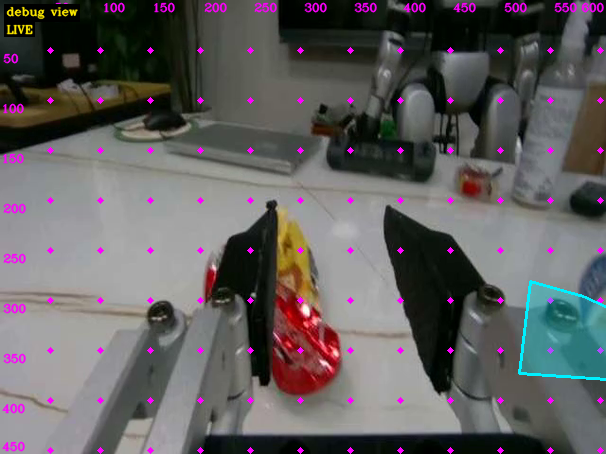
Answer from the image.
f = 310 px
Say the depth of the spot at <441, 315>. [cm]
9.4
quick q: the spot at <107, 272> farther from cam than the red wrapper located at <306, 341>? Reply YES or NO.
YES
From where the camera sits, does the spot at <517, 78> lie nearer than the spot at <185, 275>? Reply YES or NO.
NO
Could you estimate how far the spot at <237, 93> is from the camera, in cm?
268.9
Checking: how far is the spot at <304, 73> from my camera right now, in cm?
241.4
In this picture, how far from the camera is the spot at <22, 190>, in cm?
54.5
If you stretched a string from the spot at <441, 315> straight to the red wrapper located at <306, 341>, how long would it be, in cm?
15.5
